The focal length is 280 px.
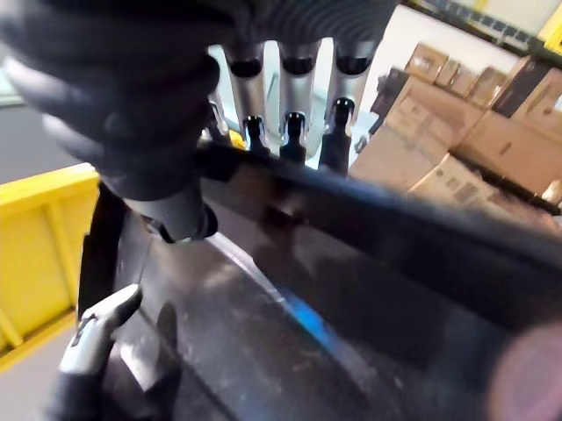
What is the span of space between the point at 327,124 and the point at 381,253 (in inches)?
2.91

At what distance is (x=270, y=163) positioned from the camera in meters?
0.11

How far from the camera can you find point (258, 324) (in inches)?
5.94

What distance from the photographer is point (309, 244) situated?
127mm

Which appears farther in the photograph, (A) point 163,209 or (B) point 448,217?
(A) point 163,209

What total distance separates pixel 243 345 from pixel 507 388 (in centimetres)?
11.5

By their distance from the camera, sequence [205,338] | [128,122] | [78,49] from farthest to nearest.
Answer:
1. [205,338]
2. [128,122]
3. [78,49]

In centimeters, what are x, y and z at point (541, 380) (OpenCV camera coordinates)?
(7.3, 4.2, 7.2)

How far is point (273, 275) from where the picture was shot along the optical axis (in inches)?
5.60

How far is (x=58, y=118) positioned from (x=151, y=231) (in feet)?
0.20

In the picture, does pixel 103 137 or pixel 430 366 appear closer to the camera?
pixel 103 137

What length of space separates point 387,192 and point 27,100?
9.6cm

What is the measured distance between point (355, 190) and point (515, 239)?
0.146 feet

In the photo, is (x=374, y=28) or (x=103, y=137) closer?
(x=103, y=137)

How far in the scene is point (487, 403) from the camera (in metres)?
0.10

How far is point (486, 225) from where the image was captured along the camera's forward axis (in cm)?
6.8

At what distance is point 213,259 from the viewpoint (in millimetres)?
178

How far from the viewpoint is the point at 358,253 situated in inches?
4.42

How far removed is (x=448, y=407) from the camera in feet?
0.35

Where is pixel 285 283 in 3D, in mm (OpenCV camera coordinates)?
(9, 30, 138)

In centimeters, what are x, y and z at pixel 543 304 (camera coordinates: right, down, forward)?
(7.1, 2.1, 7.1)

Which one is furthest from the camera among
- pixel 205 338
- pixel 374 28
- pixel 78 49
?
pixel 205 338

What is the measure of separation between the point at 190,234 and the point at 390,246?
8.3 cm
